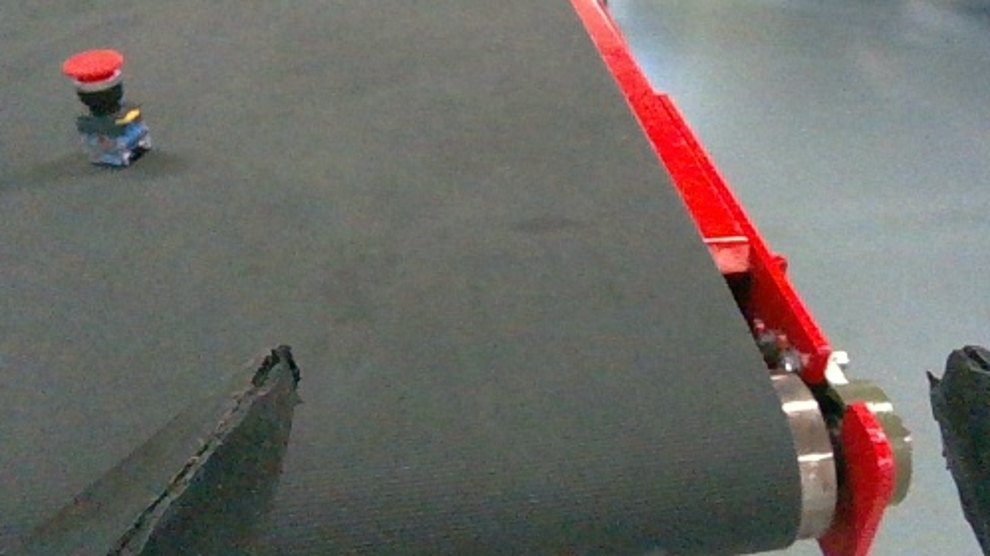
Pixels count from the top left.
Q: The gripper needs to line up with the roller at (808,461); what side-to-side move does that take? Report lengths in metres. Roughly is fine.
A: 0.12 m right
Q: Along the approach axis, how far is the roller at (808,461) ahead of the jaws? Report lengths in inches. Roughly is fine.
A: 8 in
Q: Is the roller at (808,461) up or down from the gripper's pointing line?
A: down
